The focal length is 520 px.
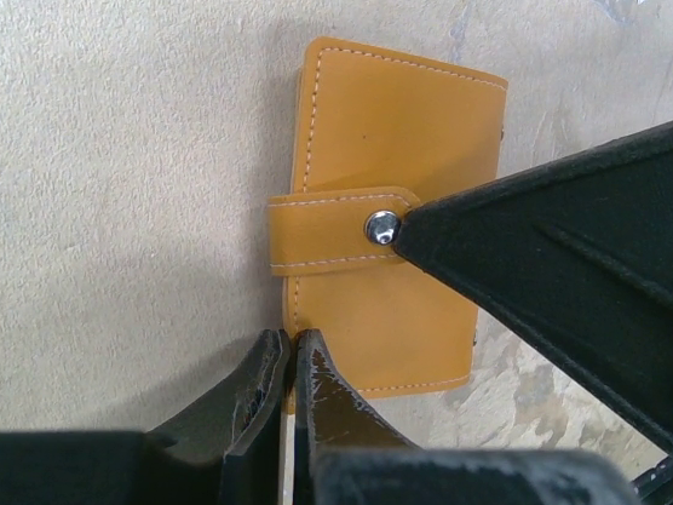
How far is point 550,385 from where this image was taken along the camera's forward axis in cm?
23.4

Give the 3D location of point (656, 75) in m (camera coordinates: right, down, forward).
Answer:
(0.140, -0.078, 0.231)

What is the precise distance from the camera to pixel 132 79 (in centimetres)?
12.8

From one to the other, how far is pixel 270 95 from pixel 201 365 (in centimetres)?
8.0

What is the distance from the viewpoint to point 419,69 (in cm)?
14.4

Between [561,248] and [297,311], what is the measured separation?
0.069 m

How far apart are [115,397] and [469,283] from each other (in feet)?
0.324

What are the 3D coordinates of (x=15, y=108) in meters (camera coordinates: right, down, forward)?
(-0.074, -0.033, 0.117)

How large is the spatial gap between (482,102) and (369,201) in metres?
0.050

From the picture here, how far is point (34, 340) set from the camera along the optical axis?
0.419 feet

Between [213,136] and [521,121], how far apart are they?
0.385ft

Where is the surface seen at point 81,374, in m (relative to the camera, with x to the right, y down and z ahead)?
(-0.067, 0.032, 0.135)

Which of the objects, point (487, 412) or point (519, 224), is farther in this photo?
point (487, 412)

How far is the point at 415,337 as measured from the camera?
0.165m

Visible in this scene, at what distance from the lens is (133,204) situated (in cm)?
13.3

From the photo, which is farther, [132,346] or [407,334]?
[407,334]

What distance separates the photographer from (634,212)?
10.2 centimetres

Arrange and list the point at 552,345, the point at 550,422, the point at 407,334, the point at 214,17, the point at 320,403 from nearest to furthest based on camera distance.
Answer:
the point at 320,403, the point at 552,345, the point at 214,17, the point at 407,334, the point at 550,422

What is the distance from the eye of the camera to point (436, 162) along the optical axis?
0.153 m

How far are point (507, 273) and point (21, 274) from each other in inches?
4.55

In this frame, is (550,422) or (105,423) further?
(550,422)

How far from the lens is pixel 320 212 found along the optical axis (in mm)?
137

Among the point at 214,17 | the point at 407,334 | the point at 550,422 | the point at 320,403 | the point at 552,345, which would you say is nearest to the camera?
the point at 320,403
